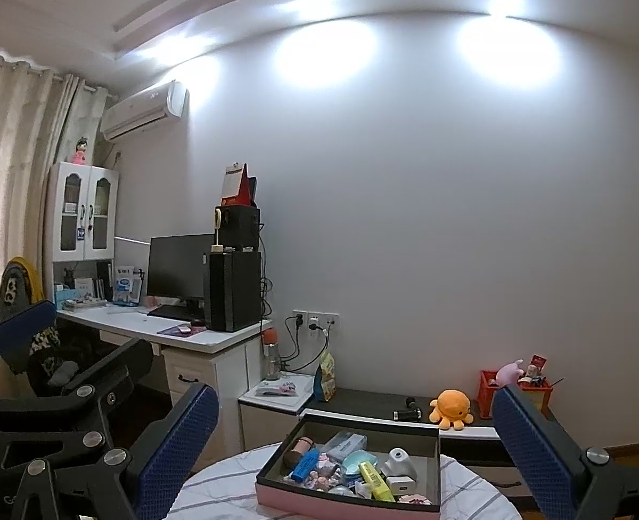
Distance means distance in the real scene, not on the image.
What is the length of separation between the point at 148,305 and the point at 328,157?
59.17 inches

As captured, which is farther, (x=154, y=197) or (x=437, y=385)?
(x=154, y=197)

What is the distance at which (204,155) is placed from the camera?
1.906 meters

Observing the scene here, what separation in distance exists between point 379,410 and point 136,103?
100.49 inches

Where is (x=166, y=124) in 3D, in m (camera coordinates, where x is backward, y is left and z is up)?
(-2.038, 1.105, 0.988)

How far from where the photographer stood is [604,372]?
44.98 inches

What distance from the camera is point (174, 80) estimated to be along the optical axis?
186.2 centimetres

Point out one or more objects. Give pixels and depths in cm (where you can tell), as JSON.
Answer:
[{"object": "blue tube", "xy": [305, 465], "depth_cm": 44.5}, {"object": "white desk", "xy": [130, 321], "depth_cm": 158.5}, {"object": "red crate", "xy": [485, 399]}, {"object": "yellow highlighter", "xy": [376, 481], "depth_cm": 41.0}, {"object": "pink box", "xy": [349, 507], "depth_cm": 35.9}, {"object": "low dark bench", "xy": [376, 403], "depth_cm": 140.8}]

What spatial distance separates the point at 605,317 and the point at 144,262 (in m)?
2.836

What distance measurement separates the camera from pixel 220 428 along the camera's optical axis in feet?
4.086

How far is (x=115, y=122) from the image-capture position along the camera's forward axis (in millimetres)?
2056

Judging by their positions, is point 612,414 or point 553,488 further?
point 612,414

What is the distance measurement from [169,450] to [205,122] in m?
2.187

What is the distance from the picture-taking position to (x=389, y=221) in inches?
60.37

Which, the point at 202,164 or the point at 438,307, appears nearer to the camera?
the point at 438,307

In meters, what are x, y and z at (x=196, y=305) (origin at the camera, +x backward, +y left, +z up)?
(-1.789, 0.714, -0.246)

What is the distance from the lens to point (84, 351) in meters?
1.658

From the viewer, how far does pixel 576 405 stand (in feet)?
3.903
